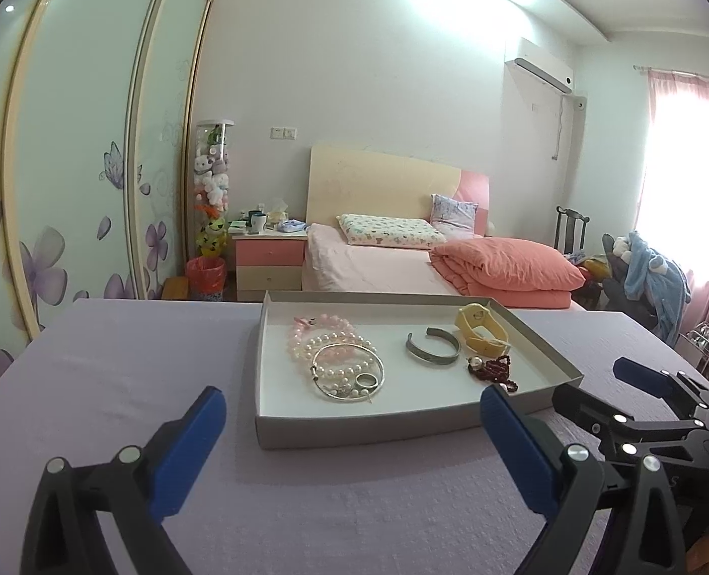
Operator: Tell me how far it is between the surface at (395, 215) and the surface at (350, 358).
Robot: Around 6.8 feet
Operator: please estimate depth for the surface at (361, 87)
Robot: Around 6.3 feet
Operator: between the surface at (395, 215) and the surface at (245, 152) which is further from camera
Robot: The surface at (395, 215)
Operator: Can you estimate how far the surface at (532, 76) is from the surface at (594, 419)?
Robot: Around 11.0 feet
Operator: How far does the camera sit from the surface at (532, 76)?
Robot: Around 6.9 feet
